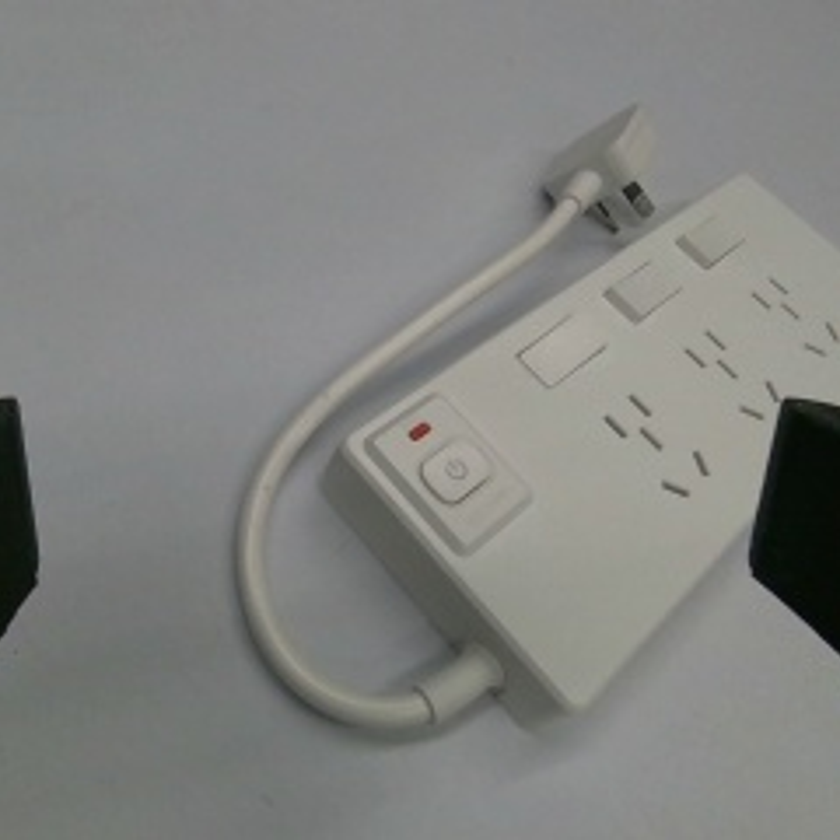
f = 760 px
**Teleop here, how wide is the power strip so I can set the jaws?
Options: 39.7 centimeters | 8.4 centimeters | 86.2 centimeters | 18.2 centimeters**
8.4 centimeters

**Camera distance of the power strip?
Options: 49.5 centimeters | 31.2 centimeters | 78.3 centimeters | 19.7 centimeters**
19.7 centimeters

